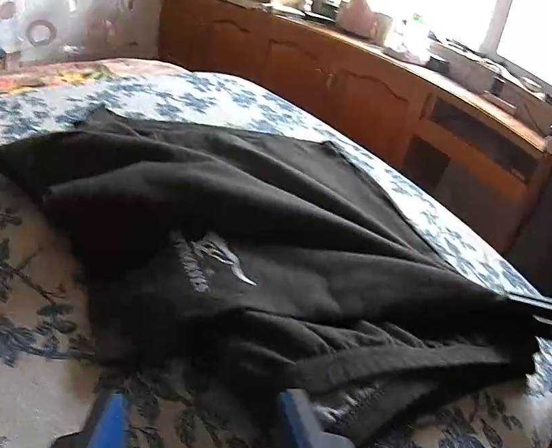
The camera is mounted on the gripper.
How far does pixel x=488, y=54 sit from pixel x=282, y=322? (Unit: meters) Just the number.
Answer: 1.718
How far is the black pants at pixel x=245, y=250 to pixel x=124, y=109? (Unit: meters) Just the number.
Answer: 0.223
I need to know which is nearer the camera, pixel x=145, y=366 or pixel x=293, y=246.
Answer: pixel x=145, y=366
